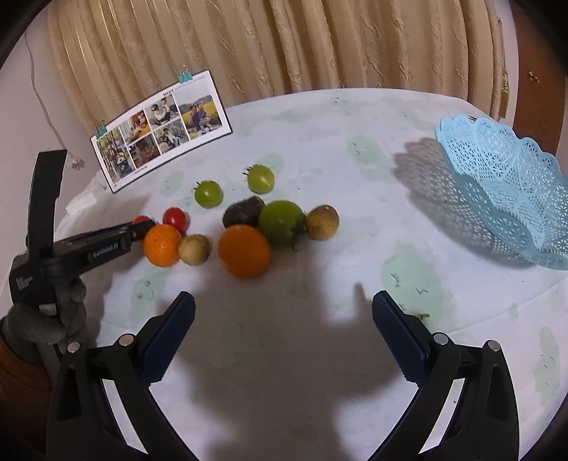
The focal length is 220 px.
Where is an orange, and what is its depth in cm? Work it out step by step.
Location: (245, 255)
Opposite edges: (237, 224), (250, 277)
Apparent size = sqrt((250 - 237)**2 + (277 - 224)**2) = 55 px
Physical size ~ 3.9 cm
Distance = focal length * physical size / apparent size = 220 * 3.9 / 55 = 15.6 cm
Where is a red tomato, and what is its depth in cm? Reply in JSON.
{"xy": [174, 216], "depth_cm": 20.0}
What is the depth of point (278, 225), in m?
0.157
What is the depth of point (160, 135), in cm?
34.2
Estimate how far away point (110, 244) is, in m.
0.138
